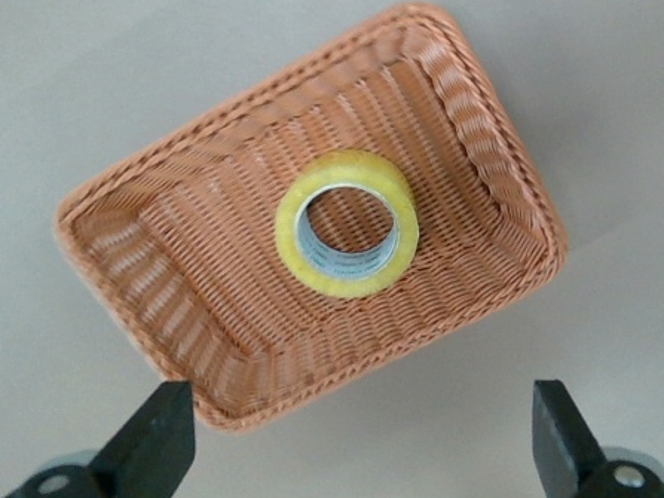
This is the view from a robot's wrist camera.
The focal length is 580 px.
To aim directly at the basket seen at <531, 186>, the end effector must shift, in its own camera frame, up.
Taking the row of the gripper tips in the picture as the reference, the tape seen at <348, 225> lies above it.
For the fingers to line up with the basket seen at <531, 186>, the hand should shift 4 in to the right.
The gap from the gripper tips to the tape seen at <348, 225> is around 13 in.
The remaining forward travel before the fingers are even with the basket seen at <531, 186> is 11 in.
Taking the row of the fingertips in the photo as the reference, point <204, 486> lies below it.
